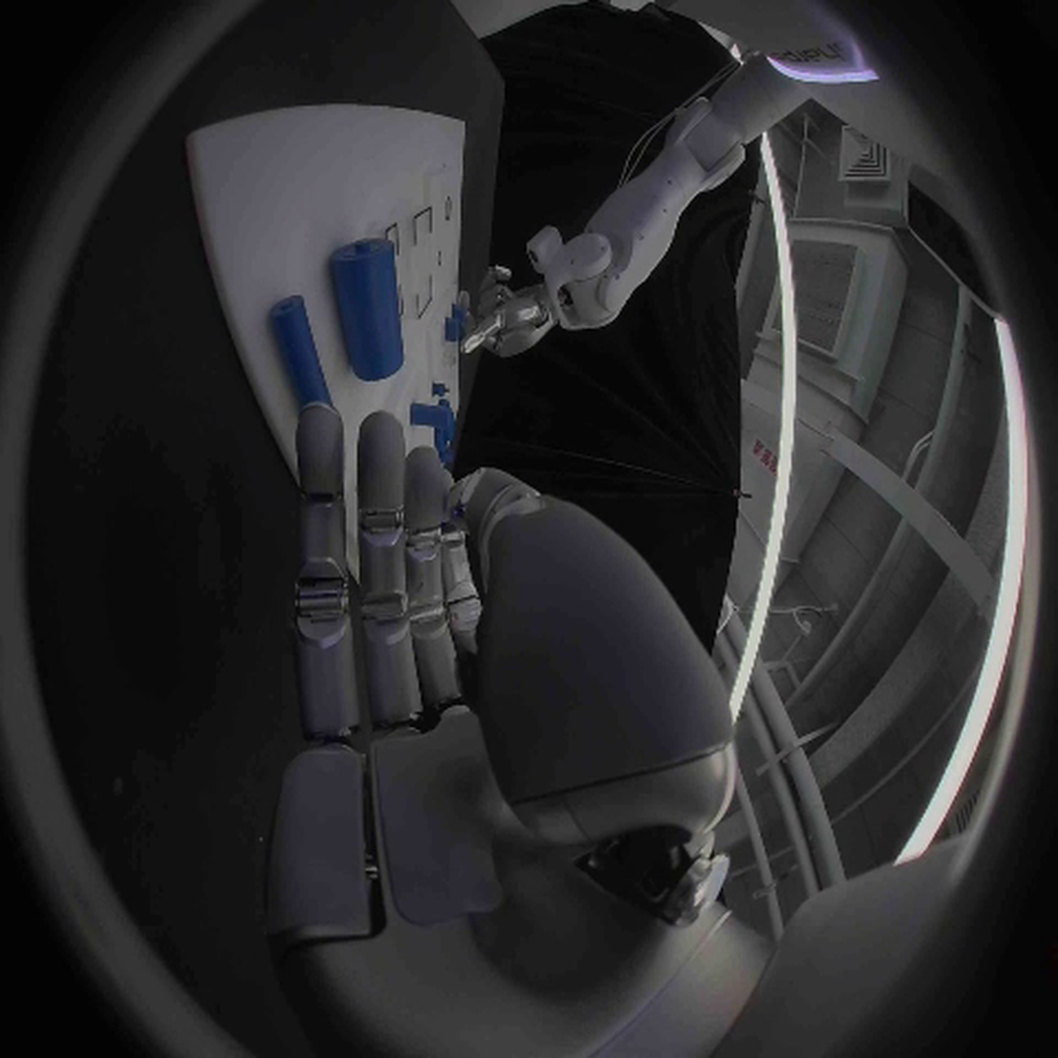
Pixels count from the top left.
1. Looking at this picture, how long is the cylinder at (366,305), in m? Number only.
0.062
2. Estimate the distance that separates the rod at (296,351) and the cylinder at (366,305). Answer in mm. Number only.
54
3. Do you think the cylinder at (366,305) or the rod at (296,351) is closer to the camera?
rod
